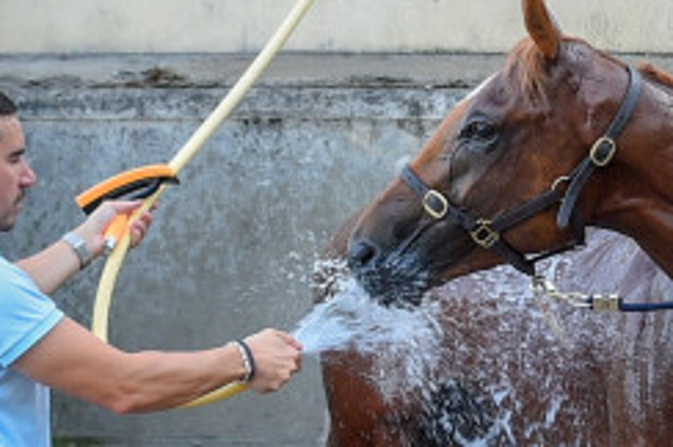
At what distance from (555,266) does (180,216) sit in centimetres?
171

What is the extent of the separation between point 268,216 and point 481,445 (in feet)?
4.11

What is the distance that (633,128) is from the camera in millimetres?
3529

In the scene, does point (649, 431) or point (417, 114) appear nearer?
point (649, 431)

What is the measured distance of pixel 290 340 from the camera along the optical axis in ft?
10.9

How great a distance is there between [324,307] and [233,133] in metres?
1.14

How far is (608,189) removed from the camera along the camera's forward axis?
11.8 ft

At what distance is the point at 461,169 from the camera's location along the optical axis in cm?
361

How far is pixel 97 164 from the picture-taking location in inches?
232

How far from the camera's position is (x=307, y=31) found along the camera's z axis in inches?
245

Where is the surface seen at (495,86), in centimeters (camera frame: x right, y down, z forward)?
(34, -29, 362)

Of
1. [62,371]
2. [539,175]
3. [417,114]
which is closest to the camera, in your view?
[62,371]

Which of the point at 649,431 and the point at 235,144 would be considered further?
the point at 235,144

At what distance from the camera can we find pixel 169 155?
5.84m

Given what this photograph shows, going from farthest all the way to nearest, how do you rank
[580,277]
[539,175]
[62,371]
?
1. [580,277]
2. [539,175]
3. [62,371]

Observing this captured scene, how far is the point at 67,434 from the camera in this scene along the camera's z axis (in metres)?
5.88

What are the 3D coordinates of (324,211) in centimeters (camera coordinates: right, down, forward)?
(-4, -4, 576)

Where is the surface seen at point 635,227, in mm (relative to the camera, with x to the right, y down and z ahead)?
(638, 9, 3611)

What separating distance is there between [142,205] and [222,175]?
2.18m

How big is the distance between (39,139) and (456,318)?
186 centimetres

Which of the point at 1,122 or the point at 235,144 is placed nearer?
the point at 1,122

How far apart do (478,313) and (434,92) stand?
123cm

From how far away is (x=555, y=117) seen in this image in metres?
3.56
